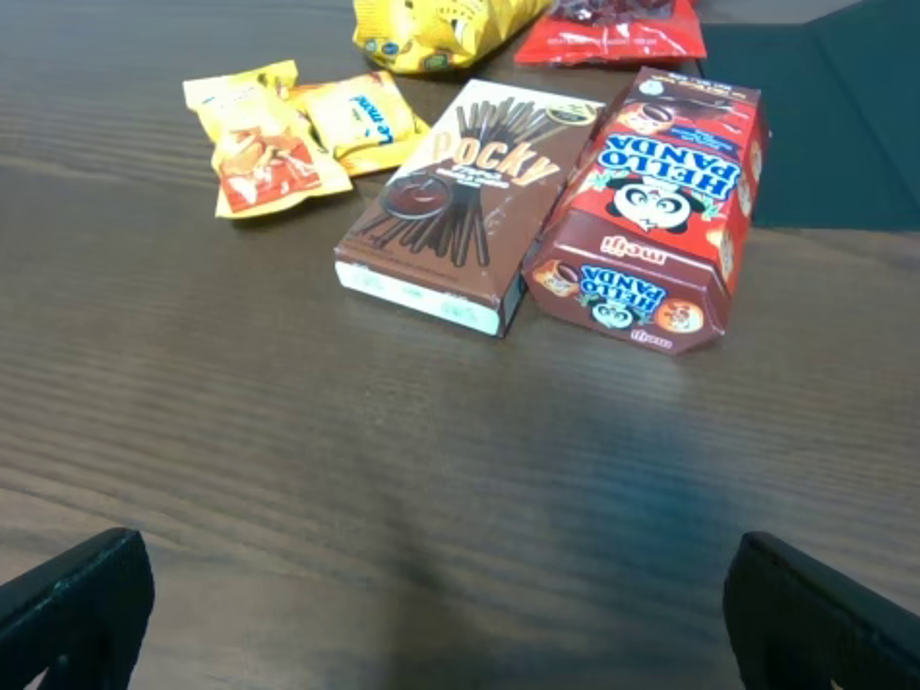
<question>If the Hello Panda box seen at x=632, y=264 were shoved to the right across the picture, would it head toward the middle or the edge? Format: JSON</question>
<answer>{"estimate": "the edge"}</answer>
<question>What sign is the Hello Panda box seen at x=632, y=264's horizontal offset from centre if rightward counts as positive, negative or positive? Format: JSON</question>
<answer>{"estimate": "positive"}</answer>
